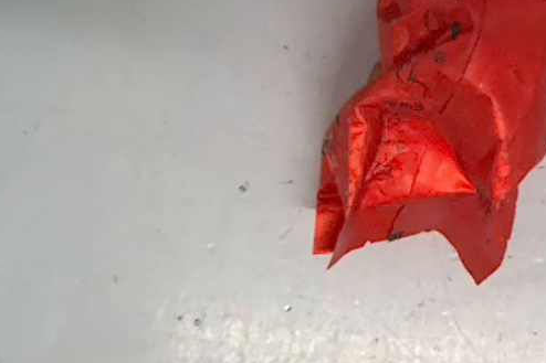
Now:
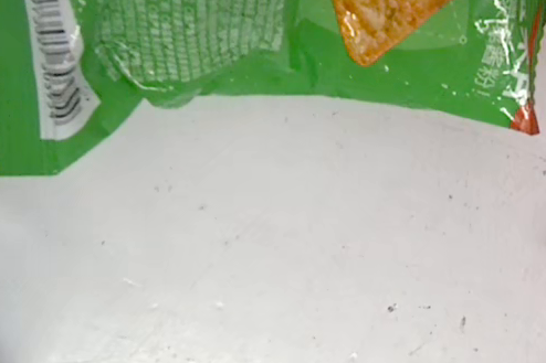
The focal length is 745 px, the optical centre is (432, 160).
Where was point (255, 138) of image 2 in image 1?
[24, 7]
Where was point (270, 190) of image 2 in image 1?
[57, 66]
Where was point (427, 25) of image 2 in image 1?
out of view
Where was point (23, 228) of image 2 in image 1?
out of view
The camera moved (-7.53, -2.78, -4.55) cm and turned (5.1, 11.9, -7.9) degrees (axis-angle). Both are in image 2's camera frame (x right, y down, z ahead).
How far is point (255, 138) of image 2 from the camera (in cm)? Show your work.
Match in image 1: (24, 7)
Lens distortion: small, but non-square pixels can throw off triangulation
Estimated depth ~ 19.5 cm
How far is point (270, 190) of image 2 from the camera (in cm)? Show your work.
Match in image 1: (57, 66)
Lens distortion: small
Without the rotation = (57, 66) rotated by (-5.1, -11.9, 7.9) degrees = (-142, 56)
Shift in x = -142 - 270 = -412 px
Pixels from centre = -142 - 432 = -574 px
Depth = (focal length * move right - pixels from centre * move ahead) / shift = (745 * (-7.53) - (-574) * (-4.55)) / (-412) = (-5609.85 - 2611.7) / (-412) = -8221.55 / (-412) = 20.0 cm
